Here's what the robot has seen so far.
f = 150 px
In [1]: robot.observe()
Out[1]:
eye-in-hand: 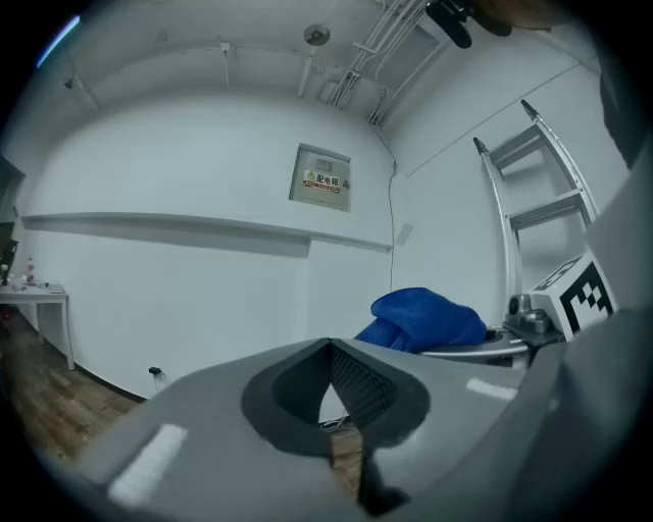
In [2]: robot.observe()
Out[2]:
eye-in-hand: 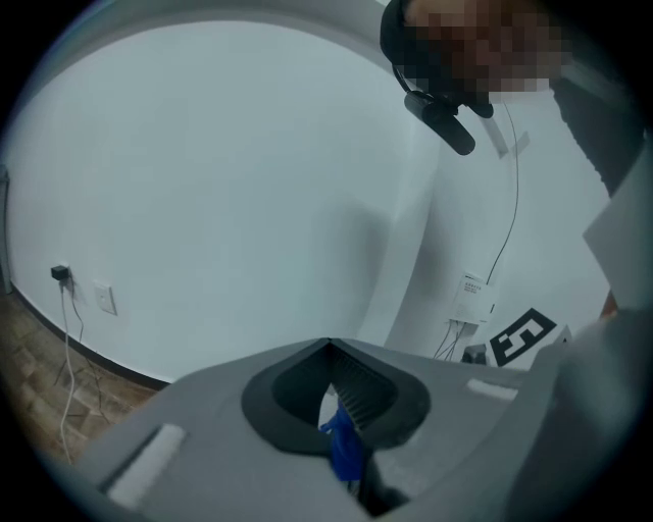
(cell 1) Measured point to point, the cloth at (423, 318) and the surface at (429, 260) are 110 cm apart.
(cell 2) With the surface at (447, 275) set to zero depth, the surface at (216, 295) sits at -15 cm.
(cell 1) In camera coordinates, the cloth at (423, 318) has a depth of 13 cm.
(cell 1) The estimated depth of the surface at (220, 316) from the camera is 87 cm.
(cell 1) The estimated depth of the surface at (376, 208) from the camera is 123 cm.
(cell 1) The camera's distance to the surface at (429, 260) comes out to 101 cm.
